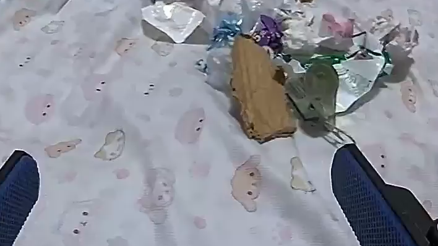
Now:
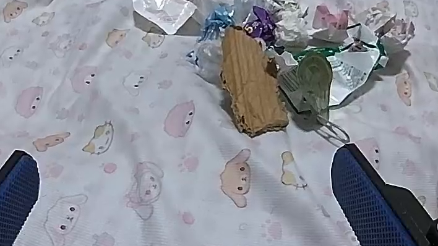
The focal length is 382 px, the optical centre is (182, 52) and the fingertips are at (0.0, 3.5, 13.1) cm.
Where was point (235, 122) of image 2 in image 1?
[245, 129]
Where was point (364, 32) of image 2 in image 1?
[369, 40]
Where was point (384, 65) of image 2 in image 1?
[389, 73]
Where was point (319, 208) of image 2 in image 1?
[328, 212]
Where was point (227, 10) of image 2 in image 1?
[236, 19]
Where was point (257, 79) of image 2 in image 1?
[266, 86]
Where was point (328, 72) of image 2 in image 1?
[335, 79]
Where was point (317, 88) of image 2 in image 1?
[324, 95]
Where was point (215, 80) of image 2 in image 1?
[224, 88]
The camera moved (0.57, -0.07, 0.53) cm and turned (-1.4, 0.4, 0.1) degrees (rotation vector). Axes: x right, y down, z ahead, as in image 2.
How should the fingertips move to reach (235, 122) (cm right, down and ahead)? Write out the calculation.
Same point in image 1: (245, 129)
Lens distortion: small
Corrected for the turn = (245, 129) rotated by (1.4, -0.4, -0.1) degrees = (242, 119)
Disparity in x = 242 - 235 = 7 px, too small to triangulate
Estimated depth ≈ 26.2 cm
Right of the camera = (x - centre x) * depth / focal length = (235 - 182) * 26.2 / 382 = 3.6 cm
Down from the camera = (y - centre y) * depth / focal length = (122 - 52) * 26.2 / 382 = 4.8 cm
Offset = (right, down, depth) - fingertips = (3.6, 4.8, 26.2) - (0.0, 3.5, 13.1) = (3.6, 1.3, 13.1) cm
Between the fingers? no
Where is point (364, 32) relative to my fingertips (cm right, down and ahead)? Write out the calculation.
Same point in image 1: (369, 40)
Lens distortion: too large to triangulate
Estimated depth ≈ 31.8 cm
Right of the camera ≈ 16.5 cm
Down from the camera ≈ -1.8 cm
Offset = (right, down, depth) - fingertips = (16.5, -1.8, 31.8) - (0.0, 3.5, 13.1) = (16.5, -5.3, 18.7) cm
Between the fingers? no
